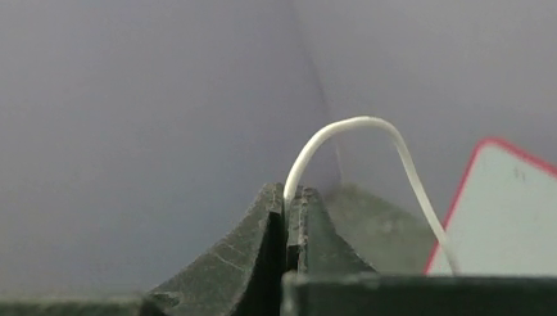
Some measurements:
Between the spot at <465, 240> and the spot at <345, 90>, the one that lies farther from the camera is the spot at <345, 90>.
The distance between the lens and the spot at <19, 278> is 30 in.
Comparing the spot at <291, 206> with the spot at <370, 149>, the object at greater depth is the spot at <370, 149>.
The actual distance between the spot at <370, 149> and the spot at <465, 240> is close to 13 in.
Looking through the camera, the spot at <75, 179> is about 30 in away.
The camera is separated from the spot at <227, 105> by 34 in.
